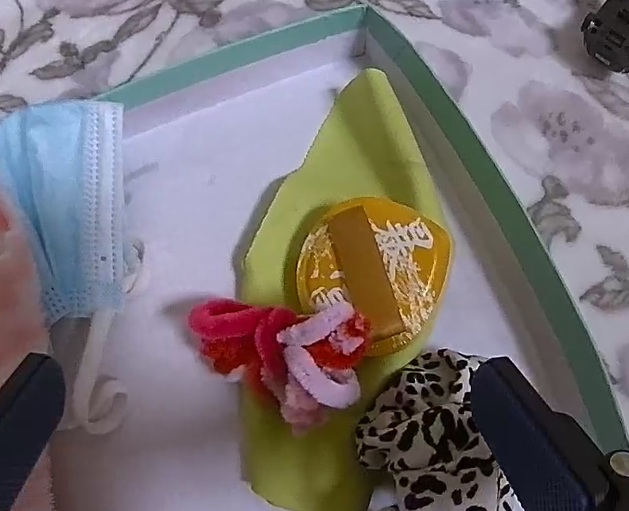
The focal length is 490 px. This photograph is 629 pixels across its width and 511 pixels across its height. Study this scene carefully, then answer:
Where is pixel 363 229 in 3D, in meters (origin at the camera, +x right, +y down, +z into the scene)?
(0.016, -0.008, 0.156)

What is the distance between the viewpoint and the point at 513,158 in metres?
0.20

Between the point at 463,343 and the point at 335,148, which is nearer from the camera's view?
the point at 463,343

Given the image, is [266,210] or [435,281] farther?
[266,210]

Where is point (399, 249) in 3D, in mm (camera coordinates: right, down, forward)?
(26, -2, 151)

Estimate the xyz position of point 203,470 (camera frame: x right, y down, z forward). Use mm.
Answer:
(-37, 76, 157)

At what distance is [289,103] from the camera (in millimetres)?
207

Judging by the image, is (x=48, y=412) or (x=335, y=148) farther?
(x=335, y=148)

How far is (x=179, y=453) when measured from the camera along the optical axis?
0.16 m

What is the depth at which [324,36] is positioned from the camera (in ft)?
0.65

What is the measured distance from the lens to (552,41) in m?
0.22

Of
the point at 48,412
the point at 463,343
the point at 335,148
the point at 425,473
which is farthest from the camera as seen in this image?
the point at 335,148

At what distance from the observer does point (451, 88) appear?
213 millimetres

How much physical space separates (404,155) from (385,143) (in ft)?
0.04

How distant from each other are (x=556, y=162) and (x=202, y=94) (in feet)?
0.53

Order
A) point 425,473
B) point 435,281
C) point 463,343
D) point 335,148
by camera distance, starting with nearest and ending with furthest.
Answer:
point 425,473, point 435,281, point 463,343, point 335,148

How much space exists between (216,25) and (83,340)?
0.554ft

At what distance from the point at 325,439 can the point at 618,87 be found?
0.22 m

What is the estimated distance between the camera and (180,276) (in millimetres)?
181

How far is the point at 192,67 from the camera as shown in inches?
7.33

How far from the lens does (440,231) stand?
149mm

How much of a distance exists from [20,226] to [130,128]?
3.04 inches

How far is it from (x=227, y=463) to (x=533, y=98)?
20.6cm
